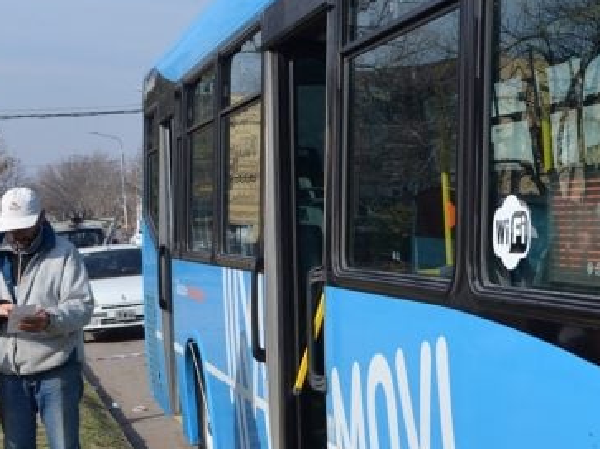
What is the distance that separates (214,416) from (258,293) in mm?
2023

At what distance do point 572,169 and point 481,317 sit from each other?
57 cm

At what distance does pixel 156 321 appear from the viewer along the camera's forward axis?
11.0 meters

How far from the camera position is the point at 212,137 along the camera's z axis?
8030mm

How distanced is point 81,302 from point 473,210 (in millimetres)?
3000

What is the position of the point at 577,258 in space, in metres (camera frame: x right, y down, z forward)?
(0.66, 0.08, 3.25)

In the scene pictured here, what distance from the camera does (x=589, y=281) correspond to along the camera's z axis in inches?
125

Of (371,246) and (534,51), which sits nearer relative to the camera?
(534,51)

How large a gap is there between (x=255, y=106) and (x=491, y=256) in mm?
3165

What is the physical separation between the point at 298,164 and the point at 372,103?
4.83ft

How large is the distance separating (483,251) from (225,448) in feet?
14.8

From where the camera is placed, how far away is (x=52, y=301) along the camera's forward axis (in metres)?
6.44

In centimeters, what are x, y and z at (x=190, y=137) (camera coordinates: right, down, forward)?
(-71, -56, 889)

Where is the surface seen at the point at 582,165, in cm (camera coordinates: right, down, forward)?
(67, -14, 327)

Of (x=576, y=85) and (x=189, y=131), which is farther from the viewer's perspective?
(x=189, y=131)

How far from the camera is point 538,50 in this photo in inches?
139

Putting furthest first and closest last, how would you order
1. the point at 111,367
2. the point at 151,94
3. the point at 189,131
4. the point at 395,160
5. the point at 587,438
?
the point at 111,367 > the point at 151,94 > the point at 189,131 > the point at 395,160 > the point at 587,438

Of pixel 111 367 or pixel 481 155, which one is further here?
pixel 111 367

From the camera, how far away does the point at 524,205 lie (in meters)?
3.56

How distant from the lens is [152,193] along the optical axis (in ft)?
37.4

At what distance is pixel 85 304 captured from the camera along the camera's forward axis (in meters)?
6.41

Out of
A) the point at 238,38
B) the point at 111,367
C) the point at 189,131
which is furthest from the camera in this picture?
the point at 111,367

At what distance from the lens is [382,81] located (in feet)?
15.5
